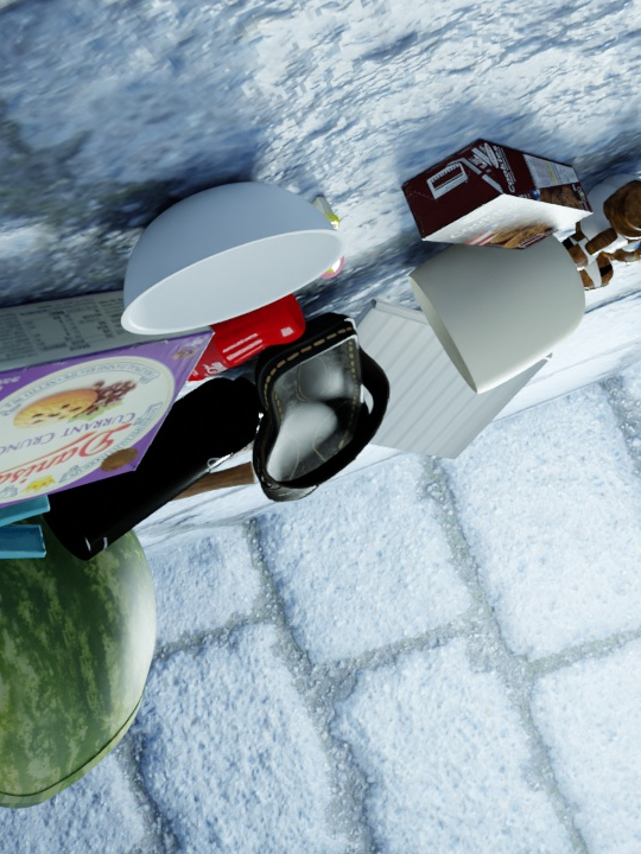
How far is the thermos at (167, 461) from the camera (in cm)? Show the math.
Edges: (55, 535), (256, 389)
Physical span across the line of sight: about 19.3 cm
Span in the image = sqrt((256 - 55)^2 + (535 - 389)^2) = 248 px
Focal length: about 1090 px
Distance from the camera = focal length * physical span / span in the image = 1090 * 19.3 / 248 = 84.8 cm
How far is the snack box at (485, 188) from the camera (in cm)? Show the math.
Edges: (402, 187), (588, 201)
Physical span across the line of sight: about 10.8 cm
Span in the image = sqrt((588 - 402)^2 + (201 - 187)^2) = 187 px
Distance from the camera = focal length * physical span / span in the image = 1090 * 10.8 / 187 = 63.0 cm
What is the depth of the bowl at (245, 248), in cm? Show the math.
Edges: (121, 320), (341, 240)
Physical span across the line of sight: about 10.8 cm
Span in the image = sqrt((341 - 121)^2 + (320 - 240)^2) = 234 px
Distance from the camera = focal length * physical span / span in the image = 1090 * 10.8 / 234 = 50.3 cm
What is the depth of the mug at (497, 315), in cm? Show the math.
Edges: (437, 337), (570, 257)
Physical span across the line of sight: about 10.8 cm
Span in the image = sqrt((570 - 437)^2 + (337 - 257)^2) = 155 px
Distance from the camera = focal length * physical span / span in the image = 1090 * 10.8 / 155 = 75.9 cm
